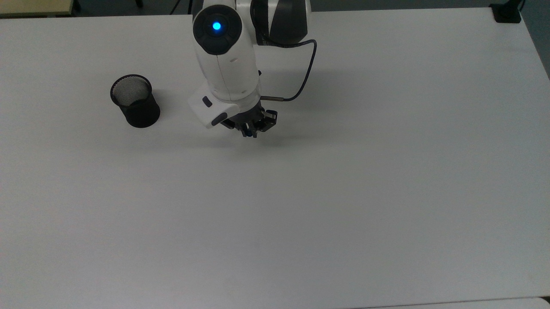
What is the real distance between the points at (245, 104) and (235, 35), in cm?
14.7
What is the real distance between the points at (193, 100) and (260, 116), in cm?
14.5
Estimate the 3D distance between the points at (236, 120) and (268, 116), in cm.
7.5
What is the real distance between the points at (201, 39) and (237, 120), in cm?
21.5
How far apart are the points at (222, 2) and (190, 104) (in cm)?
18.3
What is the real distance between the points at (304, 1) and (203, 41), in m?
0.17
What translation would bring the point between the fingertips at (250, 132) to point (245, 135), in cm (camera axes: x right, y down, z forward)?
-1.1, 0.7, -1.0
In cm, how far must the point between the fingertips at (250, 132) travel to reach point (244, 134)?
2.0
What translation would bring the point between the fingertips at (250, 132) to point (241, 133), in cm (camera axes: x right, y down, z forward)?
-1.8, 0.3, -2.0
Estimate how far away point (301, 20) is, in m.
0.58
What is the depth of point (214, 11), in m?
0.53
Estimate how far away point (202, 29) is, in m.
0.52
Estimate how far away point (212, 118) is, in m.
0.64
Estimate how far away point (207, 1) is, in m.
0.57
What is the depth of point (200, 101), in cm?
65.0
